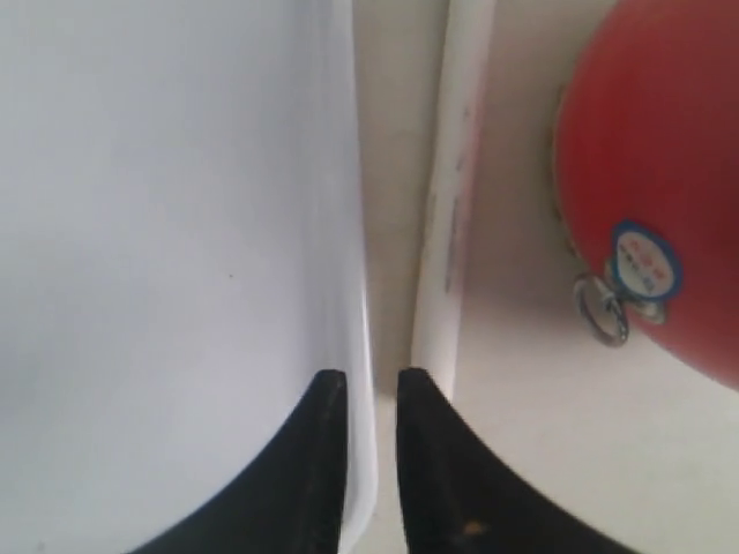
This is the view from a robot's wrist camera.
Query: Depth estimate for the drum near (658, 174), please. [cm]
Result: About 11.8 cm.
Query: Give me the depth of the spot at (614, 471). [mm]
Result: About 195 mm.
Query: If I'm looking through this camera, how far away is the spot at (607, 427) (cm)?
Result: About 19.3 cm.
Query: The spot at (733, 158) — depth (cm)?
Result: About 10.3 cm.
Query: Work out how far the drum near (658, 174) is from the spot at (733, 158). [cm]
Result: About 1.6 cm.
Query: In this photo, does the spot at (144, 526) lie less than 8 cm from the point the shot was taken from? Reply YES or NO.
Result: NO.
